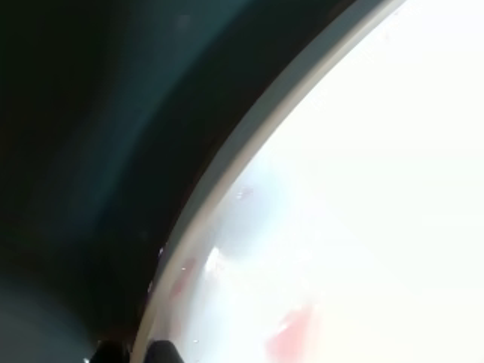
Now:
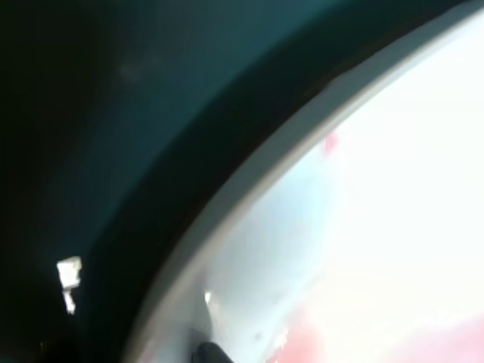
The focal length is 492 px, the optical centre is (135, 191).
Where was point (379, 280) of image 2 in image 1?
[433, 202]
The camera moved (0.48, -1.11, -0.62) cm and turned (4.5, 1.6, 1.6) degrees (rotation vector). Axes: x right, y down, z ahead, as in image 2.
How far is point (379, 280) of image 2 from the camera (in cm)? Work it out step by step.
In image 1: (433, 202)
Lens distortion: small
Without the rotation = (433, 202) rotated by (-4.5, -1.6, -1.6) degrees = (416, 232)
Parallax in y = 232 - 280 = -48 px
Pixels from centre = 232 - 191 = 41 px
Depth = (focal length * move down - pixels from centre * move ahead) / parallax = (492 * (-1.11) - 41 * (-0.62)) / (-48) = (-546.12 - (-25.42)) / (-48) = -520.7 / (-48) = 10.8 cm
